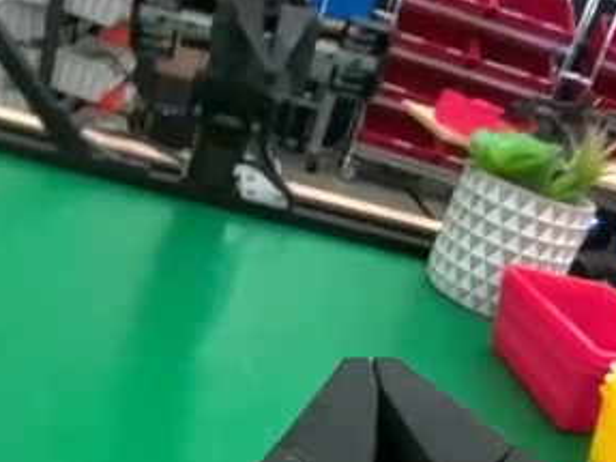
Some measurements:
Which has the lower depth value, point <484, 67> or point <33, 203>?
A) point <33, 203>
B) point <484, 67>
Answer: A
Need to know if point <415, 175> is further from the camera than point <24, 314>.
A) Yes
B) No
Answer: A
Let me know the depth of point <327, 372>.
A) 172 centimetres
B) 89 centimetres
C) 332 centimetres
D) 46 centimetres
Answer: D
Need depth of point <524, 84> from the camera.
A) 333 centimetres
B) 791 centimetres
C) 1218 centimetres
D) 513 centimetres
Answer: A
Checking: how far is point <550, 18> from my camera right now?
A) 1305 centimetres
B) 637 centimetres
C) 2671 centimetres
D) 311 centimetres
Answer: D
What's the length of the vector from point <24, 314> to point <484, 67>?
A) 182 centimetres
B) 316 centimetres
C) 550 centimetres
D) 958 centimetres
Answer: B
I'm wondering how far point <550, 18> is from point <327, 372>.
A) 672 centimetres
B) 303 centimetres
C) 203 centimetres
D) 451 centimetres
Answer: B
